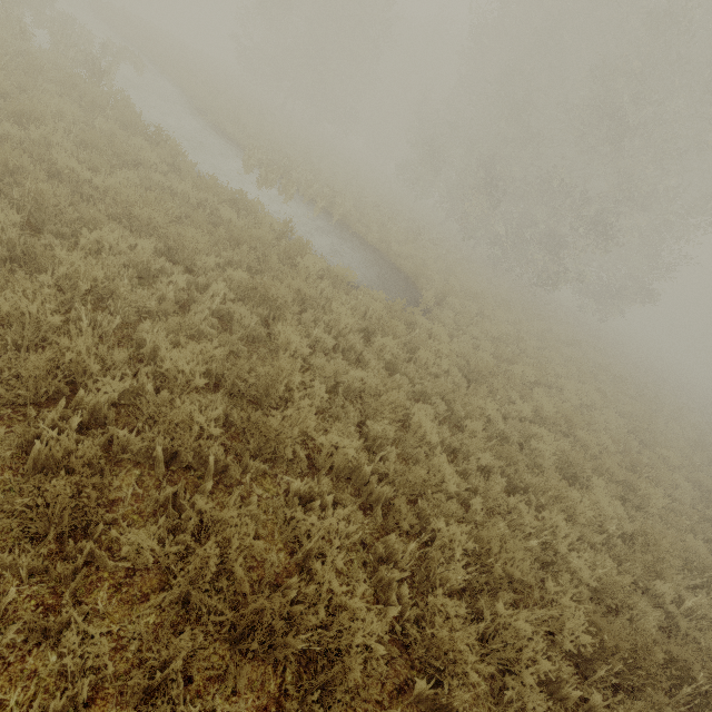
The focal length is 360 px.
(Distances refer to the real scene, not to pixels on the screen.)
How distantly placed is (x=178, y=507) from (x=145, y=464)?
0.55 metres

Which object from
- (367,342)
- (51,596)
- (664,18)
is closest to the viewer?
(51,596)

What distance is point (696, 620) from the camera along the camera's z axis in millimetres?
5539

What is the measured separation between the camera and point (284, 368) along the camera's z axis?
4.45m

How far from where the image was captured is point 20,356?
3.26 meters

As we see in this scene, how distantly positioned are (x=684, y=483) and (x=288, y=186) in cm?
1510

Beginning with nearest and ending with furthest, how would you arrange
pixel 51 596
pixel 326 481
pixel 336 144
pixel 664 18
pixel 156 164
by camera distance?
1. pixel 51 596
2. pixel 326 481
3. pixel 156 164
4. pixel 664 18
5. pixel 336 144

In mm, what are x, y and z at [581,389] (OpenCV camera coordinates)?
(7124, 1073, 11258)

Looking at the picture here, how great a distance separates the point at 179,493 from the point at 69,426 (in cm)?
108

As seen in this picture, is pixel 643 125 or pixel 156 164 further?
pixel 643 125

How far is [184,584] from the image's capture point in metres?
2.58

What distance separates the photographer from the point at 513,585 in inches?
168

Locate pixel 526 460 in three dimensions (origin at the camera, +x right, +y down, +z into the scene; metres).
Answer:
(3.28, 2.00, 6.84)

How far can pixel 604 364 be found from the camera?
1698 centimetres

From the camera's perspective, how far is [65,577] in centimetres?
236

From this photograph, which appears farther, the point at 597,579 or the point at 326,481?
the point at 597,579

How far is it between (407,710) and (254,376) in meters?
3.58

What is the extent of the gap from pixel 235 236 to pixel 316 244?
4.27 metres

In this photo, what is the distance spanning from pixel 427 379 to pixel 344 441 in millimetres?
3399

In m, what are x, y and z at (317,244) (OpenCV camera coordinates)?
(-1.19, -3.46, 11.02)

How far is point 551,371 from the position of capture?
11719mm

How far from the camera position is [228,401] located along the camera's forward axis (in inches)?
174

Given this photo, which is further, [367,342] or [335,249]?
[335,249]
